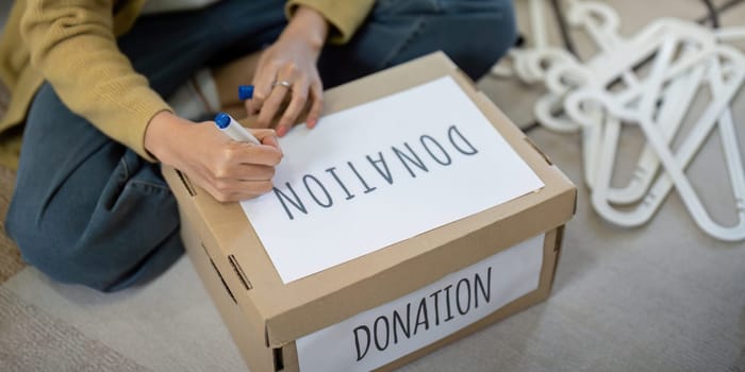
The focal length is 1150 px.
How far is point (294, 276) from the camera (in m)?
1.165
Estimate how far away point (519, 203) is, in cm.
122.1
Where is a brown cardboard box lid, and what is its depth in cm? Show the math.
Pixel: (393, 259)
Opposite edges: (233, 291), (543, 157)
Size in the image = √((543 - 233)² + (291 - 157)²) = 338 px
True size ≈ 35.1 cm
Depth = focal length × true size / size in the image = 1150 × 35.1 / 338 = 119.4 cm
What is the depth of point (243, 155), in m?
1.186
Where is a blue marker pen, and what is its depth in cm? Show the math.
Pixel: (234, 129)
Opposite edges: (215, 116), (260, 144)
Size in the image = √((260 - 215)² + (144 - 116)²) = 53 px
True size ≈ 5.4 cm
Depth = focal length × true size / size in the image = 1150 × 5.4 / 53 = 117.2 cm
